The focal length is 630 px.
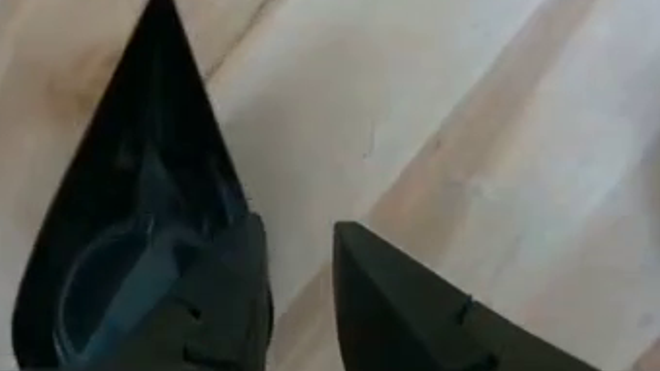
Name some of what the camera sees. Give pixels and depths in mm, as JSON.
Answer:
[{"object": "black teardrop plate", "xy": [132, 150], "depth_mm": 128}]

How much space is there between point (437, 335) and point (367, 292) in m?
0.015

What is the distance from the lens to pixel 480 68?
0.516ft

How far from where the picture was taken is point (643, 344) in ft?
0.682

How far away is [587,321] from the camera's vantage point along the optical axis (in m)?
0.197

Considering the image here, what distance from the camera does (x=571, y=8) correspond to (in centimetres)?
15.9

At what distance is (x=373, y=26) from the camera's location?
5.71 inches

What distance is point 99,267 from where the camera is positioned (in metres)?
0.133

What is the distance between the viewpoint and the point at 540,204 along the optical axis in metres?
0.178

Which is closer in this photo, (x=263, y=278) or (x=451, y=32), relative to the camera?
(x=263, y=278)

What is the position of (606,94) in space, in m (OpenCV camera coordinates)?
(0.071, -0.024, 0.171)

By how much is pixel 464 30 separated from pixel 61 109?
0.095 meters

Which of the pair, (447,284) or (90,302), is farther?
(90,302)

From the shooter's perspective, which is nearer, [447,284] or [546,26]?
[447,284]

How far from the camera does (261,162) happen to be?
0.148m

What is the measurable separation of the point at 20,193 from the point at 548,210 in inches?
5.33

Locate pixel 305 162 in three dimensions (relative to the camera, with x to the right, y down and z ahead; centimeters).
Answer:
(-0.6, -0.6, 15.2)
